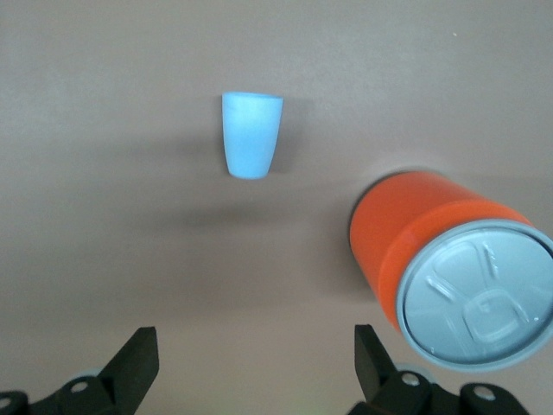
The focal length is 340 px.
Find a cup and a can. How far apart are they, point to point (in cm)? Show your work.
Cup: pixel (251, 114), depth ≈ 40.4 cm
Can: pixel (455, 265), depth ≈ 31.5 cm
Gap across the image ≈ 26.2 cm
Depth gap = 40.4 − 31.5 = 8.9 cm
Straight-line distance = √(gap across the image² + depth gap²) = √(26.2² + 8.9²) = 27.7 cm
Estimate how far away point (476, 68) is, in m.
0.445
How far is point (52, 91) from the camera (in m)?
0.467
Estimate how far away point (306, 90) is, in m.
0.459
